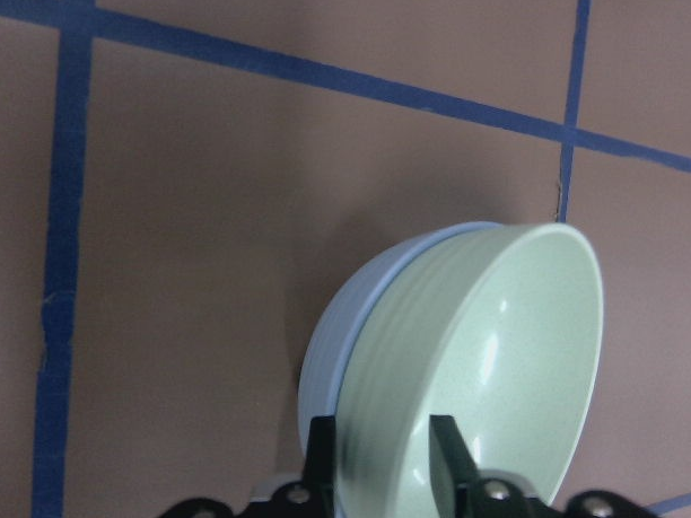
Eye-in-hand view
true distance the spot at (233,445) to the spot at (553,240)	0.149 m
true distance the spot at (560,96) to the spot at (471,398)	0.167 m
true distance the spot at (500,356) to the spot at (640,137)	0.178 m
estimated depth of the spot at (451,95)	0.247 m
